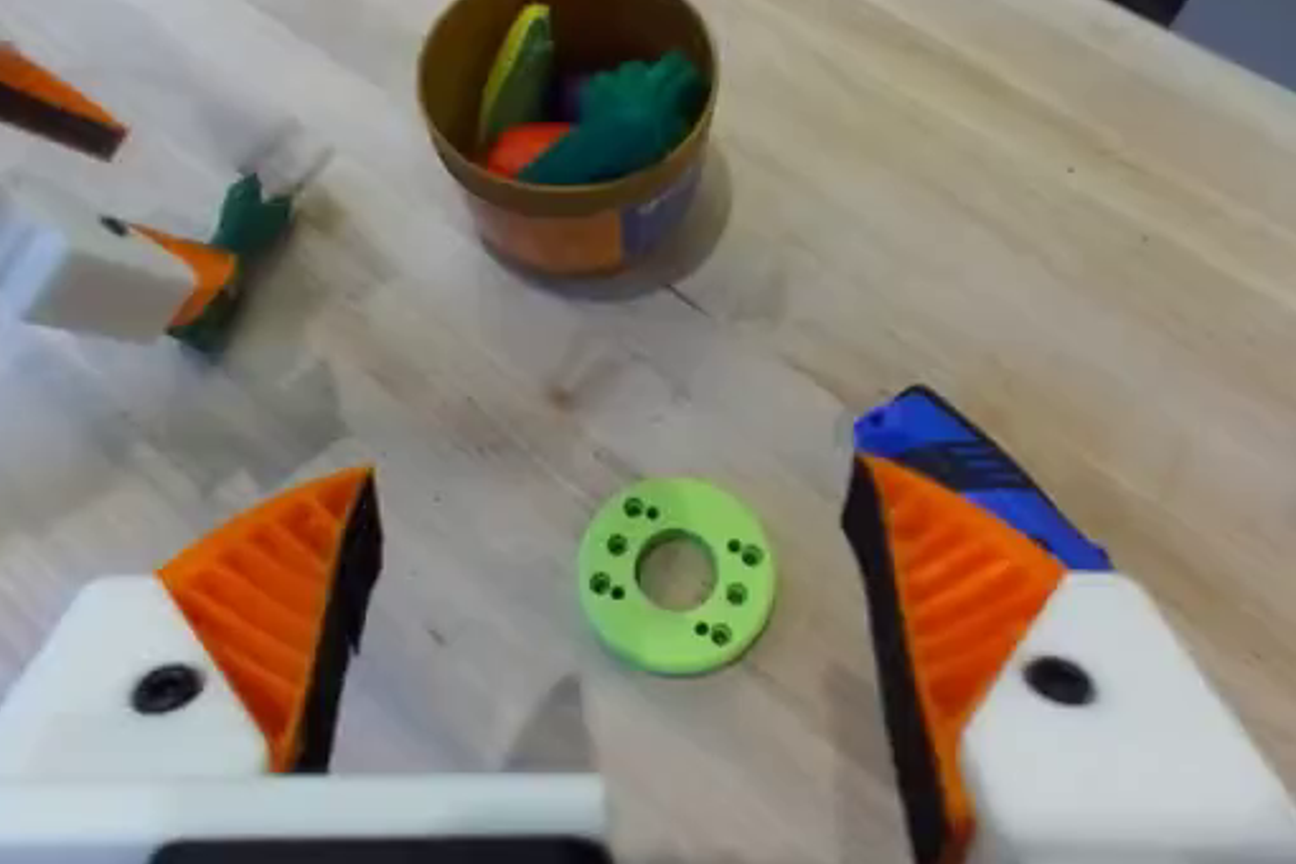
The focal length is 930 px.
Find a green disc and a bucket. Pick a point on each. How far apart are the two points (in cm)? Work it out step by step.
Green disc: at (672, 641), depth ≈ 40.9 cm
Bucket: at (565, 229), depth ≈ 43.5 cm
Difference across the image ≈ 19.3 cm
Depth difference = 43.5 - 40.9 = 2.6 cm
Straight-line distance = sqrt(difference across the image^2 + depth difference^2) = sqrt(19.3^2 + 2.6^2) = 19.5 cm
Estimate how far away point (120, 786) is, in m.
0.10
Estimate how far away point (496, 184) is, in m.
0.41
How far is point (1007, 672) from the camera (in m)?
0.12
